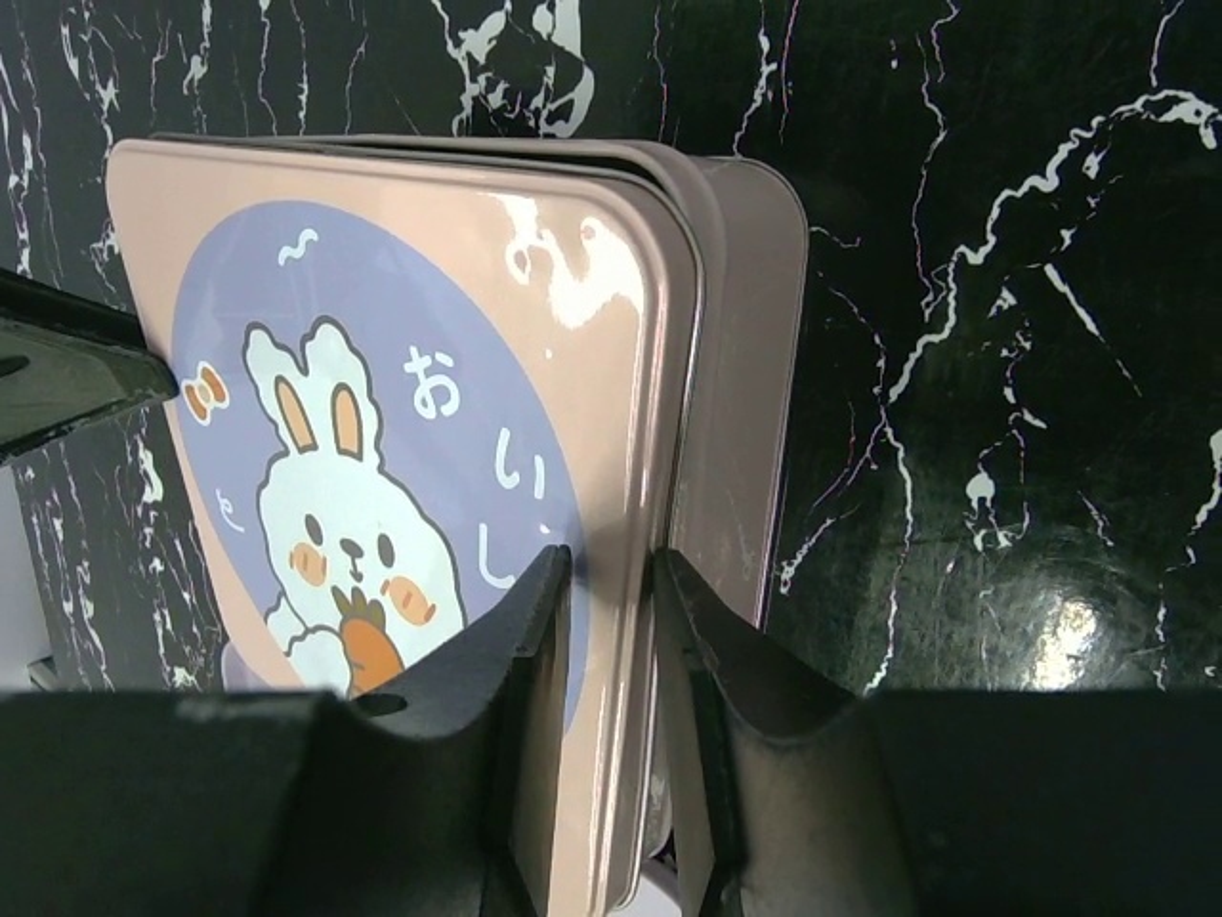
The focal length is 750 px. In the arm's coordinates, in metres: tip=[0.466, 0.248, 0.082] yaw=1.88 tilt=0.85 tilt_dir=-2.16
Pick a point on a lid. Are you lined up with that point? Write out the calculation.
Lid: pixel (382, 383)
Going straight down, the gripper lands at: (609, 564)
Gap right in the picture ≈ -0.062 m
Gap up in the picture ≈ 0.032 m
Picture right, in the arm's axes = (cos(yaw), sin(yaw)) = (cos(1.88), sin(1.88)) = (-0.304, 0.953)
Picture up, in the arm's axes = (-sin(yaw), cos(yaw)) = (-0.953, -0.304)
Move = gap right · picture right + gap up · picture up = -0.062 · (-0.304, 0.953) + 0.032 · (-0.953, -0.304) = (-0.012, -0.069) m
New position = tip + move = (0.466, 0.248) + (-0.012, -0.069) = (0.454, 0.179) m
Length of the move = √((-0.012)² + (-0.069)²) = 0.070 m
Lined up (within 0.02 m)? 0.070 ≥ 0.02, so no
